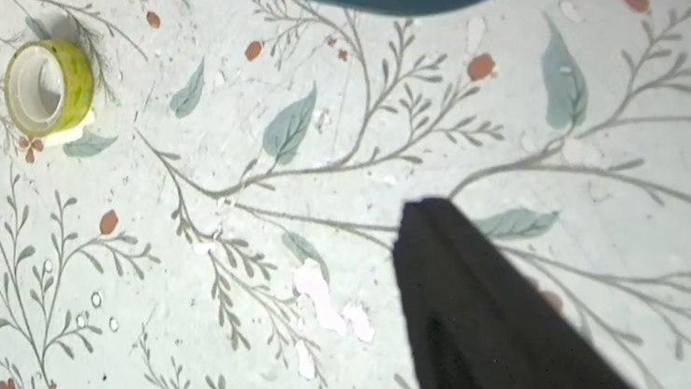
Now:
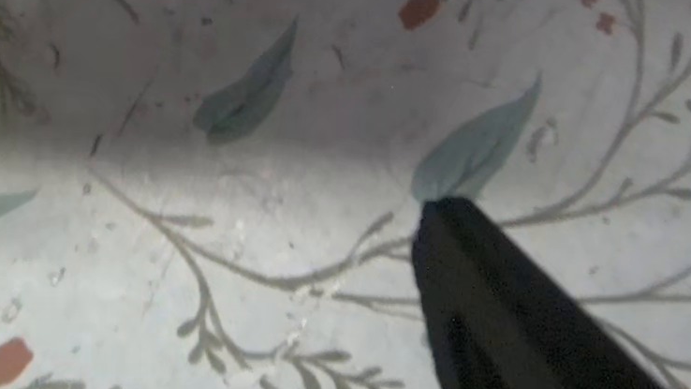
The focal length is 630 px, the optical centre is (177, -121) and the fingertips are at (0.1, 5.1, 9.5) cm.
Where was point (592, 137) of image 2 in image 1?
[350, 120]
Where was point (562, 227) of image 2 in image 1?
[345, 175]
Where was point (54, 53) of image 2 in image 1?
[121, 75]
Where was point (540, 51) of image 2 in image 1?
[312, 70]
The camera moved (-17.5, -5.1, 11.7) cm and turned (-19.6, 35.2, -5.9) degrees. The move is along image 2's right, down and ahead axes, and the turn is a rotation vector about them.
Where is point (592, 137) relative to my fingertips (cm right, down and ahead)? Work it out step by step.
Same point in image 1: (350, 120)
Lens distortion: small
With the camera's turn undone = (350, 120) rotated by (19.6, -35.2, 5.9) degrees = (-66, -113)
Parallax in x = -66 - 592 = -658 px
Pixels from centre = -66 - 177 = -243 px
Depth = (focal length × move right - pixels from centre × move ahead) / parallax = (630 × (-17.5) - (-243) × 11.7) / (-658) = (-11025 - (-2843.1)) / (-658) = -8181.9 / (-658) = 12.4 cm
Right of the camera ≈ 8.2 cm
Down from the camera ≈ 4.7 cm
From the fingertips = (right, down, depth) - fingertips = (8.2, 4.7, 12.4) - (0.1, 5.1, 9.5) = (8.1, -0.4, 2.9) cm
Between the fingers? no
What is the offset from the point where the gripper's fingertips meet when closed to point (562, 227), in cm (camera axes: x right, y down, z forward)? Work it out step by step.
Same point in image 1: (345, 175)
Lens distortion: small
With the camera's turn undone = (345, 175) rotated by (19.6, -35.2, 5.9) degrees = (-76, -64)
Parallax in x = -76 - 562 = -638 px
Pixels from centre = -76 - 177 = -253 px
Depth = (focal length × move right - pixels from centre × move ahead) / parallax = (630 × (-17.5) - (-253) × 11.7) / (-638) = (-11025 - (-2960.1)) / (-638) = -8064.9 / (-638) = 12.6 cm
Right of the camera ≈ 7.7 cm
Down from the camera ≈ 6.5 cm
From the fingertips = (right, down, depth) - fingertips = (7.7, 6.5, 12.6) - (0.1, 5.1, 9.5) = (7.6, 1.4, 3.1) cm
Between the fingers? no
